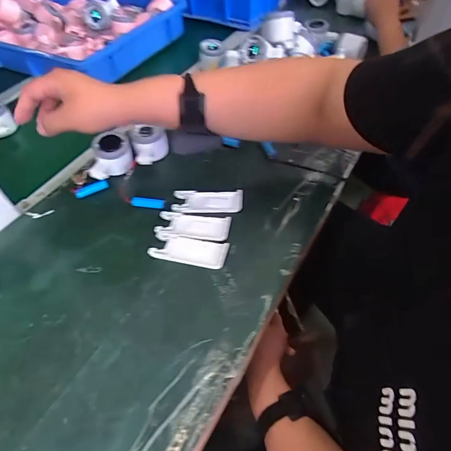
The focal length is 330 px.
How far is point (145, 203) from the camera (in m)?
0.525
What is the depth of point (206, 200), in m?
0.521
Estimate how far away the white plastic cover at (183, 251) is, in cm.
46.8
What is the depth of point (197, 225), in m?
0.492
